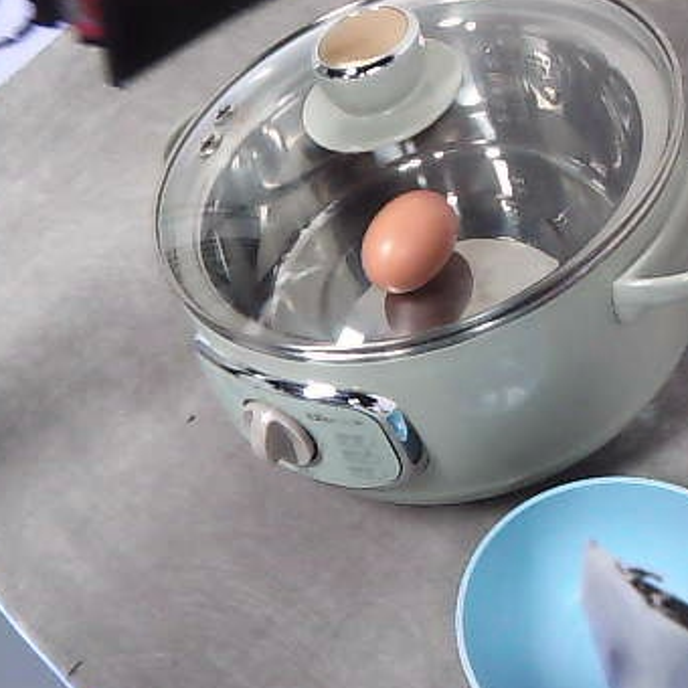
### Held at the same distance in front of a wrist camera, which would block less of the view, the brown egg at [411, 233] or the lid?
the brown egg

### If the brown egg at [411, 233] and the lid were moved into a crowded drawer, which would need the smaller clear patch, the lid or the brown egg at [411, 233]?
the brown egg

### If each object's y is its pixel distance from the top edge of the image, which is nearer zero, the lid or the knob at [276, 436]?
the lid

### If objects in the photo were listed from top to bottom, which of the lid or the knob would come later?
the knob

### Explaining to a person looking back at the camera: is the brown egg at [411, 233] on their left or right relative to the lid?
right

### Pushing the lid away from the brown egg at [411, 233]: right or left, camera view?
right

